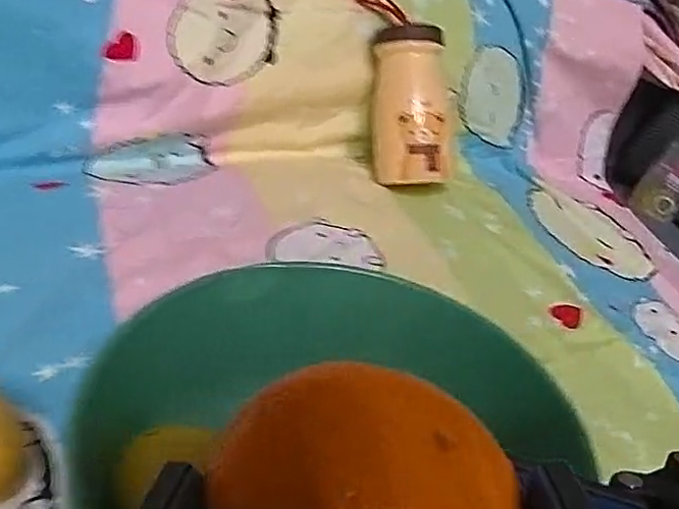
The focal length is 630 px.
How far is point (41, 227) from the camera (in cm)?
38.0
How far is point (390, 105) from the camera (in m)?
0.506
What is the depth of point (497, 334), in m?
0.293
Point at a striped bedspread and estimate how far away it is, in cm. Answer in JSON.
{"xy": [16, 58], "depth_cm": 38.6}
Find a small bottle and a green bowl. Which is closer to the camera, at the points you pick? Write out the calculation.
Small bottle: at (411, 104), depth: about 50.2 cm
Green bowl: at (332, 287), depth: about 30.6 cm
Depths: 30.6 < 50.2
Closer to the camera: green bowl
